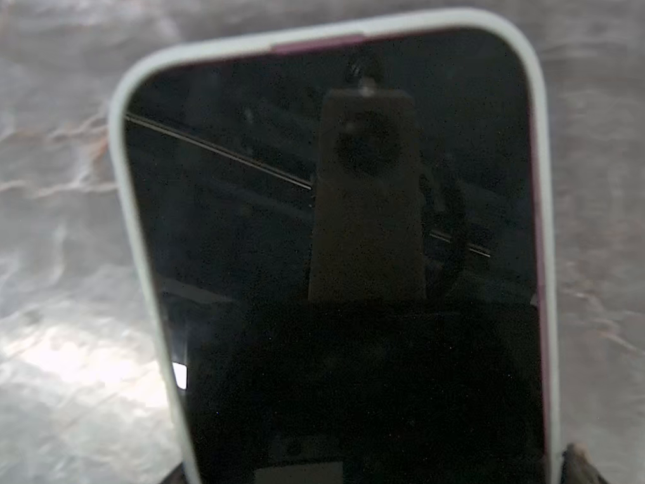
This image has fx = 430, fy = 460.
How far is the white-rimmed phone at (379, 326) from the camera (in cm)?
8.9
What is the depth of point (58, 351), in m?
0.090
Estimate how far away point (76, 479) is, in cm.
9.6
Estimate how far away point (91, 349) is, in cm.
9.1
